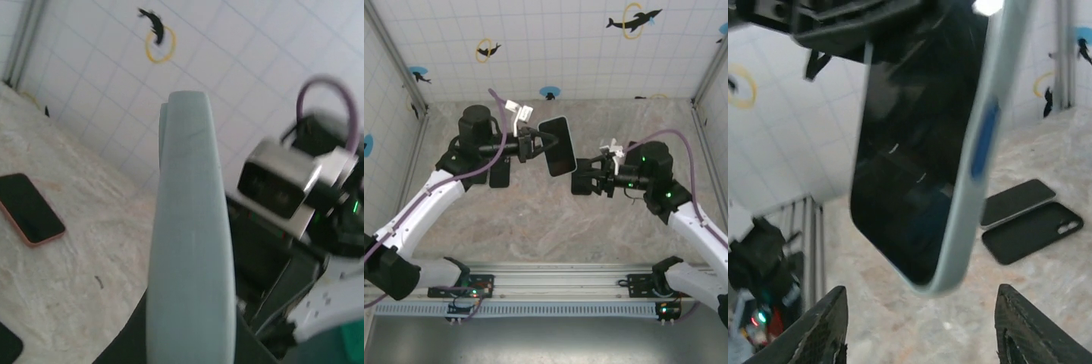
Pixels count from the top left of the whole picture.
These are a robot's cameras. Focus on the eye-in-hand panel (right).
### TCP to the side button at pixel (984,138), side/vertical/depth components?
Right by 1.6 centimetres, up by 4.9 centimetres, forward by 1.0 centimetres

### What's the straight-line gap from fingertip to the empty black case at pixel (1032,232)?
43.0 centimetres

